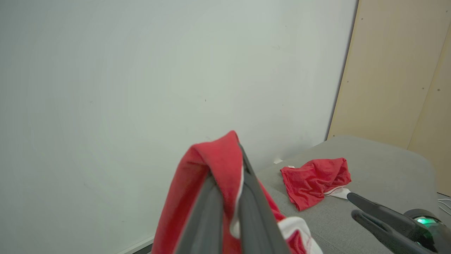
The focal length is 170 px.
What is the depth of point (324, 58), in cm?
117.3
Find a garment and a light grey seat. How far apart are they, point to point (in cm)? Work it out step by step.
Garment: at (317, 180), depth: about 51.0 cm
Light grey seat: at (392, 173), depth: about 65.6 cm
Offset across the image: about 39.0 cm
Depth offset = 65.6 - 51.0 = 14.6 cm
Straight-line distance = sqrt(offset across the image^2 + depth offset^2) = sqrt(39.0^2 + 14.6^2) = 41.6 cm
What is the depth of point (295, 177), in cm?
53.6
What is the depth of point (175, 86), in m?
0.581
